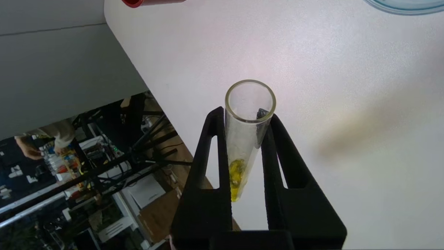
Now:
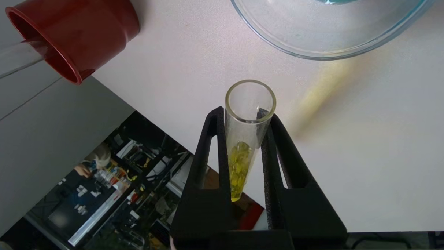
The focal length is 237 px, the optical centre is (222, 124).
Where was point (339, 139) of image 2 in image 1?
[362, 133]
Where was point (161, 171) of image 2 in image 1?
[115, 177]
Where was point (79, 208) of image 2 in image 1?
[2, 190]
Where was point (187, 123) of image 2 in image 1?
[199, 103]
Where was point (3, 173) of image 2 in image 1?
out of view
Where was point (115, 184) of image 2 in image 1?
[59, 174]
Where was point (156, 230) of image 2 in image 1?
[82, 240]
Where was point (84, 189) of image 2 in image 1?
[19, 172]
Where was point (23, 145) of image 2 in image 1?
[9, 73]
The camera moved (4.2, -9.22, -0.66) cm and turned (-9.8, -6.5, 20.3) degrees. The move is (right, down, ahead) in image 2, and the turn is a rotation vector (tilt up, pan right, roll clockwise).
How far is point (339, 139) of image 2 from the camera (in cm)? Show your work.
Same point in image 1: (362, 133)
Lens distortion: small
With the camera's turn undone = (362, 133) rotated by (9.8, 6.5, -20.3) degrees = (391, 32)
Parallax in y = 32 - 139 = -107 px
Pixels from centre = 32 - 124 = -92 px
Depth = (focal length × move down - pixels from centre × move ahead) / parallax = (237 × (-9.22) - (-92) × (-0.66)) / (-107) = (-2185.14 - 60.72) / (-107) = -2245.86 / (-107) = 21.0 cm
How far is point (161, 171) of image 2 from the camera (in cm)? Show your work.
Same point in image 1: (115, 177)
Lens distortion: small
With the camera's turn undone = (115, 177) rotated by (9.8, 6.5, -20.3) degrees = (164, 162)
Parallax in y = 162 - 171 = -9 px, too small to triangulate
Depth ≈ 218.4 cm
